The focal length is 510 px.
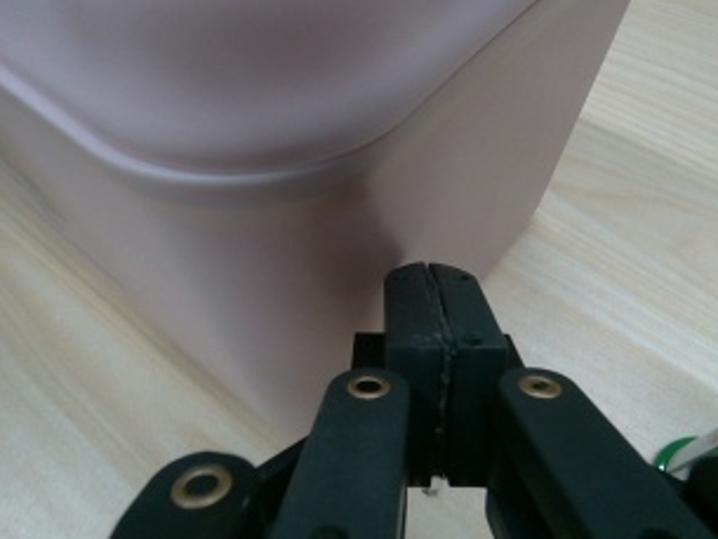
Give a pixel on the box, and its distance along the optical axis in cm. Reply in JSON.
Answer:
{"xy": [271, 262], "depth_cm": 8.0}

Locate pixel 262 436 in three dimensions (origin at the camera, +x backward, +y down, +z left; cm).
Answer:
(-16.6, 5.4, 3.1)

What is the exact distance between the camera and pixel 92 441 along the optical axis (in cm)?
16.7

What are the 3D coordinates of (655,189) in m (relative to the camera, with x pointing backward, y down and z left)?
(-0.228, -0.037, -0.136)

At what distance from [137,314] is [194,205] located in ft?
0.457

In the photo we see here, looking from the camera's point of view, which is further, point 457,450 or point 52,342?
point 52,342

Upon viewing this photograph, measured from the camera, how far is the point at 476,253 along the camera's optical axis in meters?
0.173

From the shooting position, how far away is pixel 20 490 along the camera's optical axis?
0.159 m

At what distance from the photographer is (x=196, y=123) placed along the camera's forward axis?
0.208ft

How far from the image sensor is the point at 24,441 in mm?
167

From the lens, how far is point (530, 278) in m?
0.201

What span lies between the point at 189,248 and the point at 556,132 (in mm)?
145

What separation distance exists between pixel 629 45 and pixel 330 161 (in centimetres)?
30.2

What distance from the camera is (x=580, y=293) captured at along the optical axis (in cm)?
19.7

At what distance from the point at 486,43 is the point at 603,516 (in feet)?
0.225

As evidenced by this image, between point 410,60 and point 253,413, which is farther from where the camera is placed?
point 253,413

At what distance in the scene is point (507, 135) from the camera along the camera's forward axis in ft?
0.402

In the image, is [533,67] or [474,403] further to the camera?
[533,67]
